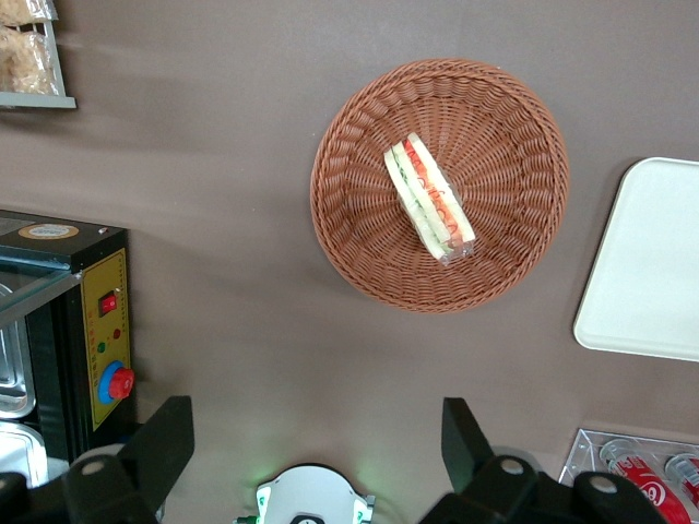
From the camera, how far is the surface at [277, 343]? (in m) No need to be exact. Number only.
0.63
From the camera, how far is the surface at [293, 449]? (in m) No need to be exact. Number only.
0.70
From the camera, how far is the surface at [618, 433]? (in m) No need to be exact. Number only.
0.65
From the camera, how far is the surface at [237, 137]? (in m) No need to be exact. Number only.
0.53
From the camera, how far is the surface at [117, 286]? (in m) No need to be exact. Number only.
0.57
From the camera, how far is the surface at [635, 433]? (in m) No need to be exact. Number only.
0.65
